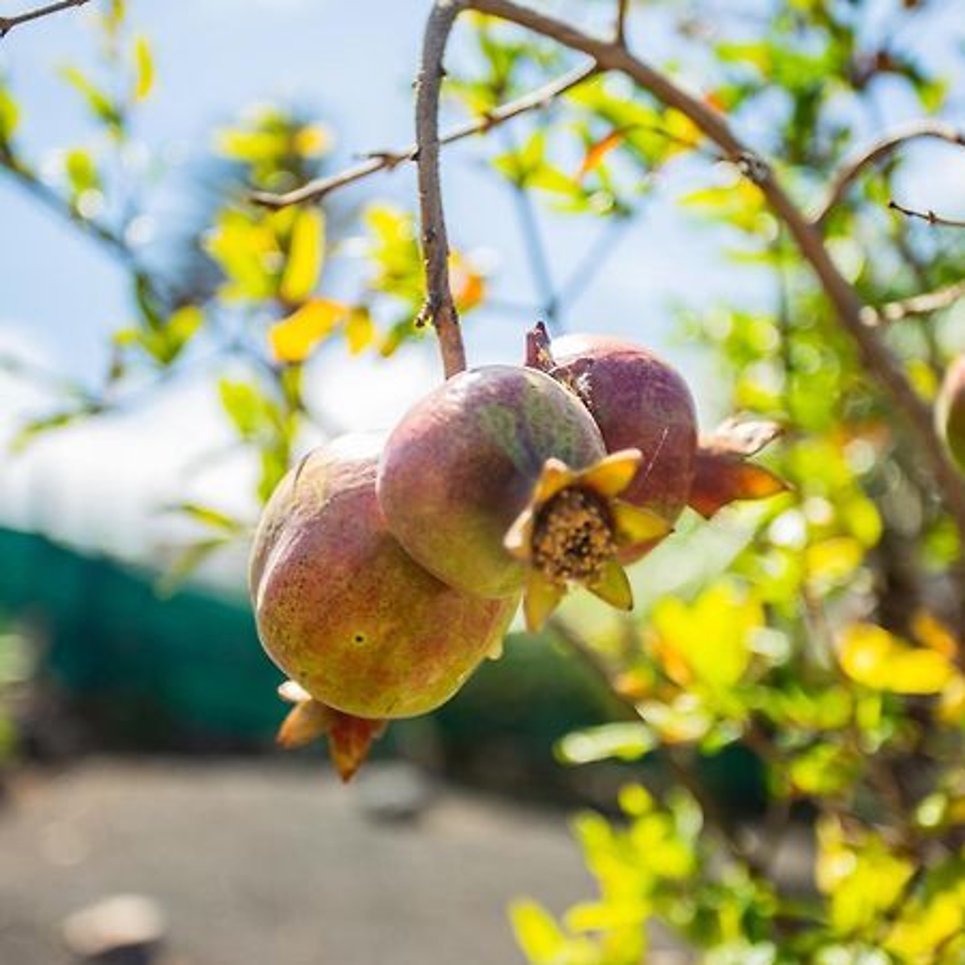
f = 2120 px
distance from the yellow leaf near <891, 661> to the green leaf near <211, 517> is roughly 0.292 metres
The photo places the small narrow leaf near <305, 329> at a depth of 0.763 metres.
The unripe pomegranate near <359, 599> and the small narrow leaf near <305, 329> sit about 0.245 metres from each other.
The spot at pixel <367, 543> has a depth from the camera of 0.537 metres.
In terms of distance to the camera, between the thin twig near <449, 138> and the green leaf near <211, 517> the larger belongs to the green leaf.
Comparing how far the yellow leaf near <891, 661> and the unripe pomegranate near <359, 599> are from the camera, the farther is the yellow leaf.
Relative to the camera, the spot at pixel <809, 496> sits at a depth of 0.952 metres.
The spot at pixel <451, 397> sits 0.513 metres from the camera.
